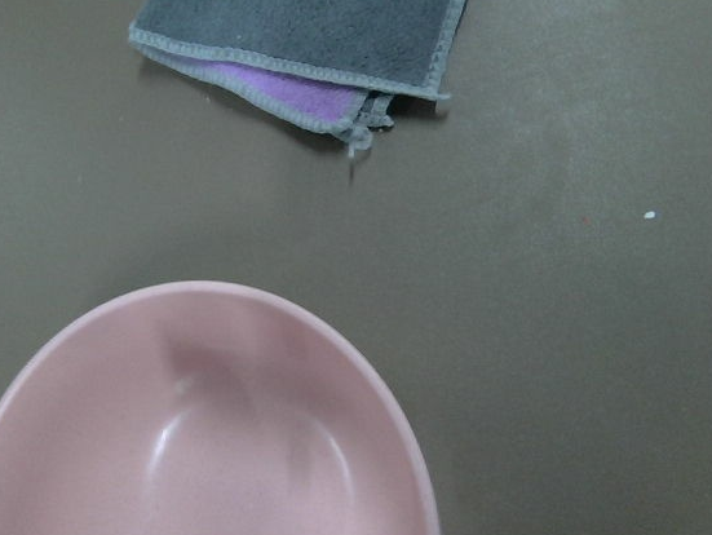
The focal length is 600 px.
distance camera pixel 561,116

8.4 inches from the camera.

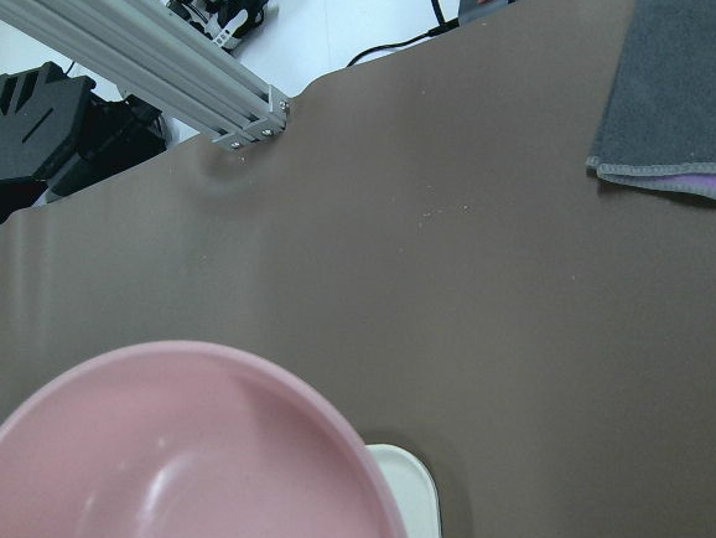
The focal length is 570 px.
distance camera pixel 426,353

14.8 inches from the camera.

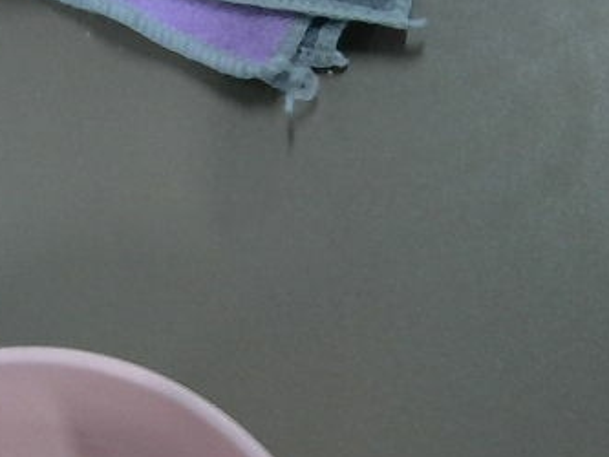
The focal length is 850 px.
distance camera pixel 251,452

7.0 inches from the camera.

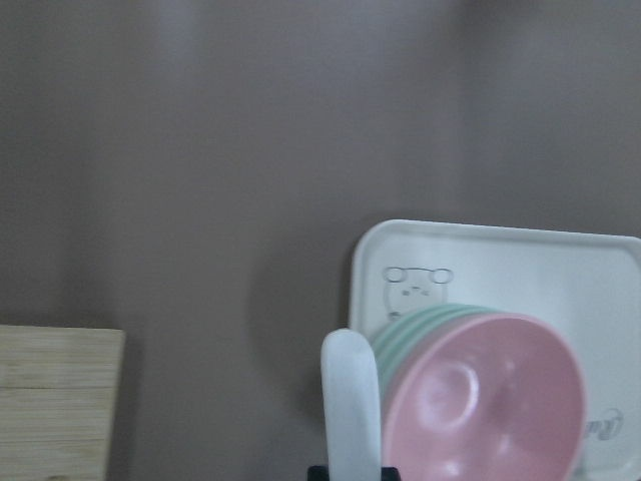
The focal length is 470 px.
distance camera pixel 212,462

12.2 inches from the camera.

